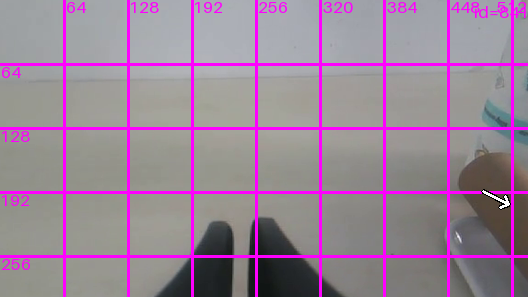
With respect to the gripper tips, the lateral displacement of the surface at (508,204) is 19.2cm to the right.
